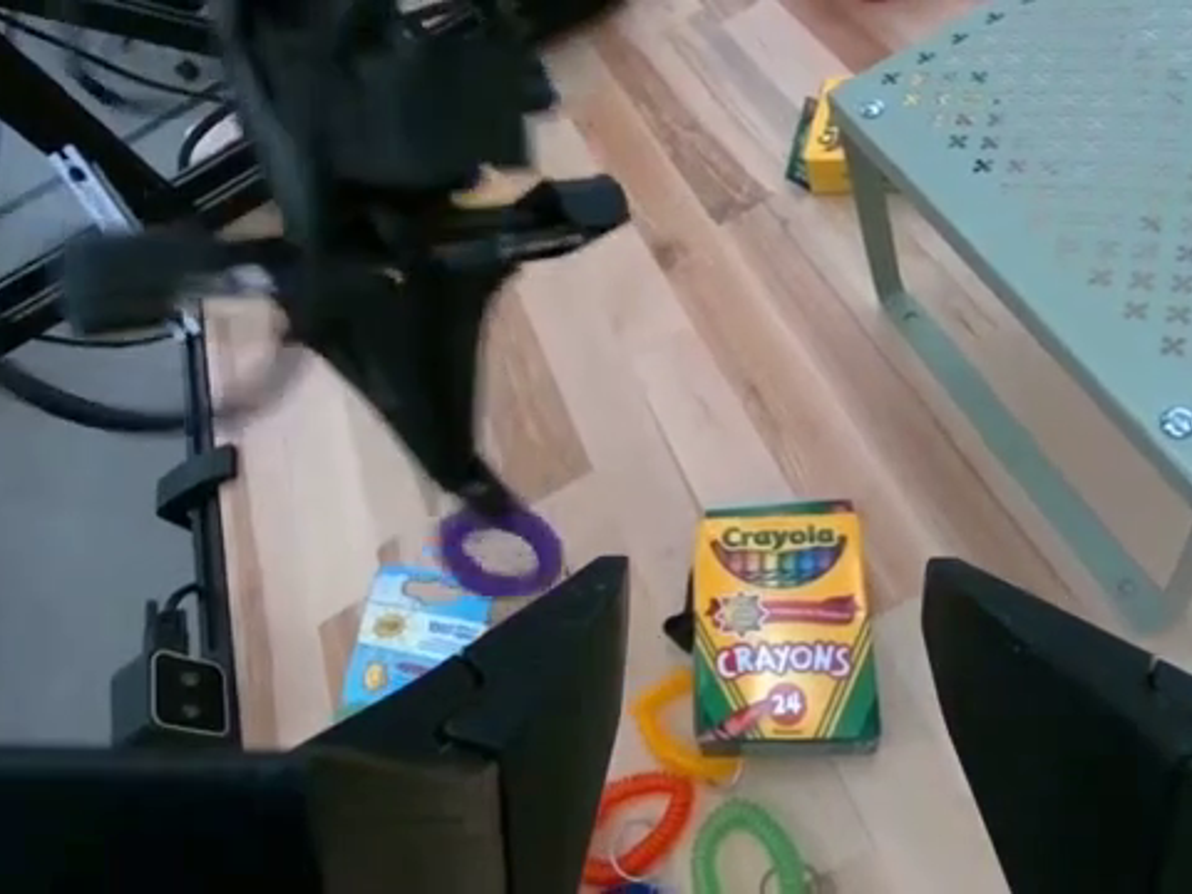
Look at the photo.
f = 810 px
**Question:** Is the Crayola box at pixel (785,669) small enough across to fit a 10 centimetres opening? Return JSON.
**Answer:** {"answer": true}

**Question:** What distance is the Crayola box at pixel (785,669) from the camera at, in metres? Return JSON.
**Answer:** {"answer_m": 0.323}

